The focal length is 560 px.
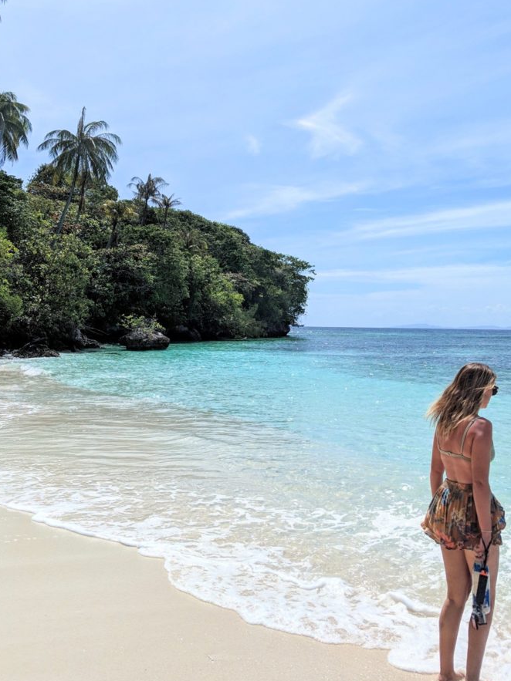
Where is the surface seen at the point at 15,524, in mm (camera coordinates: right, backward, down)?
(-2059, -4867, 1565)

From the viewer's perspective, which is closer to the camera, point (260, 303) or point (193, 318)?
point (193, 318)

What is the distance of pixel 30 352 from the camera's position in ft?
88.5

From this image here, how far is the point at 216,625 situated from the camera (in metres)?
3.35

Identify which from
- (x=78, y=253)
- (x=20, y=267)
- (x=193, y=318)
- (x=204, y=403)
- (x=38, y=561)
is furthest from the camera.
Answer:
(x=193, y=318)

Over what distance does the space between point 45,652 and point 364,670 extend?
5.37 ft

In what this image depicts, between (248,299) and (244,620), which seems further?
(248,299)

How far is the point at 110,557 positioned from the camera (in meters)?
4.28

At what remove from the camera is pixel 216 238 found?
195 ft

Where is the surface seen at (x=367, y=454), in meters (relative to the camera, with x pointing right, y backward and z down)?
(1.61, -8.19, 1.64)

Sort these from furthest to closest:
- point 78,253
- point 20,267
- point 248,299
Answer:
point 248,299
point 78,253
point 20,267

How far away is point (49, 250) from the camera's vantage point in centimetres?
3081

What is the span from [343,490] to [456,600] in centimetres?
347

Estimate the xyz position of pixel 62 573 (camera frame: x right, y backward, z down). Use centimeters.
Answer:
(-134, -396, 161)

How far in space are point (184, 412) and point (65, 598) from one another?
8.08 m

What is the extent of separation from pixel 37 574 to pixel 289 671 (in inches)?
76.8

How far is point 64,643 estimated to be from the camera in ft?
9.99

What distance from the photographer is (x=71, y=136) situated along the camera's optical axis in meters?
36.5

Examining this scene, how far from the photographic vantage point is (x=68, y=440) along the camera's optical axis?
849 cm

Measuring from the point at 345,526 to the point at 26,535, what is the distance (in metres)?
2.76

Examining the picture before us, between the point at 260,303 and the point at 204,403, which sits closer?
the point at 204,403

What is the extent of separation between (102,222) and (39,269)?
50.4 ft

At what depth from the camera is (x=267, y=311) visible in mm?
60975
